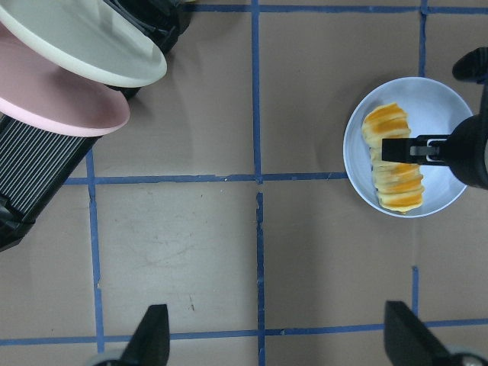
1. If I wanted my jaws lined up with the bread, how far would I slide sideways?
A. right 0.192 m B. left 0.192 m
A
2. How much higher or lower than the tool line is the bread, as seen by the wrist camera?
A. up 0.025 m B. down 0.025 m
A
3. Quick check: fingertips to the bread, along the approach axis, how far?
A. 0.695 m B. 0.330 m
B
